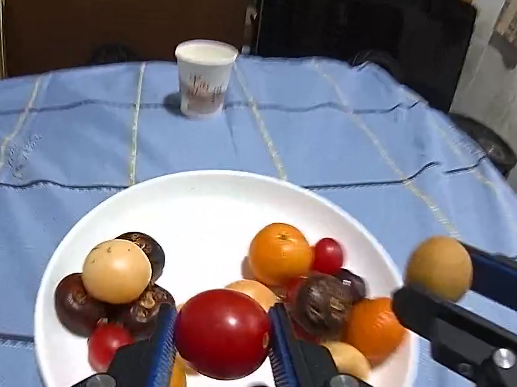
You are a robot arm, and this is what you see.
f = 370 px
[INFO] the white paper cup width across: 61 millimeters
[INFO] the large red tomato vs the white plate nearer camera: the large red tomato
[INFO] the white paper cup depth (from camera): 402 millimeters
